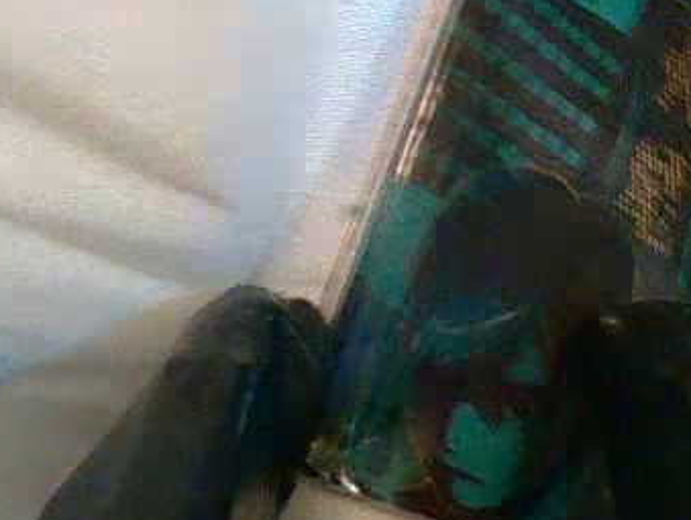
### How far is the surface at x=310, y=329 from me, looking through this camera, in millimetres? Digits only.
90

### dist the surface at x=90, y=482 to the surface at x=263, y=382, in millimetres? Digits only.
17

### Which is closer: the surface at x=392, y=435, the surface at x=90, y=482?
surface at x=90, y=482

